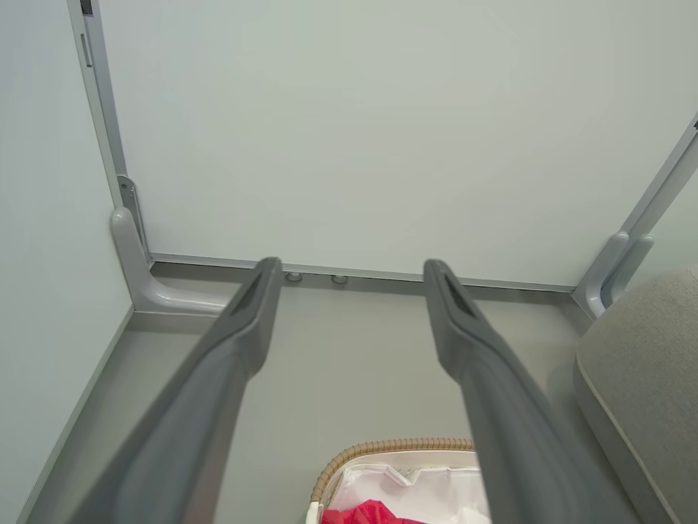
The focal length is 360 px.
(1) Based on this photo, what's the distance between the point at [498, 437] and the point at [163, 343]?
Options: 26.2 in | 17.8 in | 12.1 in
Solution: 26.2 in
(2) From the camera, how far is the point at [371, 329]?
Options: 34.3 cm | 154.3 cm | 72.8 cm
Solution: 72.8 cm
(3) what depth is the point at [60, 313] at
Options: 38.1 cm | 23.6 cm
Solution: 38.1 cm
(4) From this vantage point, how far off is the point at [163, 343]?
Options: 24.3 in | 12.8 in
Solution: 24.3 in
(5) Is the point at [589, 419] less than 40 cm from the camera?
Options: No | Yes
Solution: No
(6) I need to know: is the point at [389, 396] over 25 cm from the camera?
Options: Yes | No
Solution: Yes
